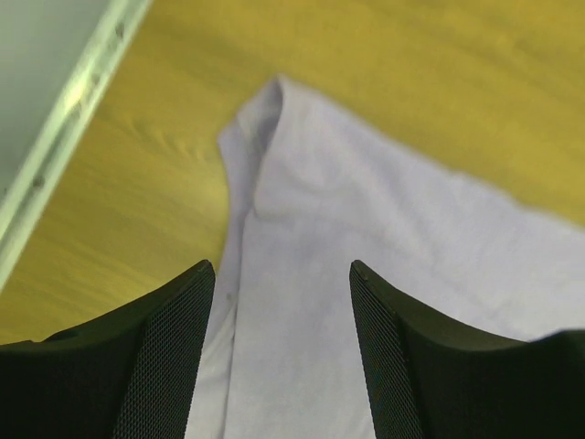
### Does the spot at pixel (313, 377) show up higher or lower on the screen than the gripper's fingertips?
Lower.

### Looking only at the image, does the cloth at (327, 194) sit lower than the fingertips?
No.

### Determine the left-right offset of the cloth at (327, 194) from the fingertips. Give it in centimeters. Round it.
Right: 3 cm.

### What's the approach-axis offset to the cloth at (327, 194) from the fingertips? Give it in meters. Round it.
0.09 m.

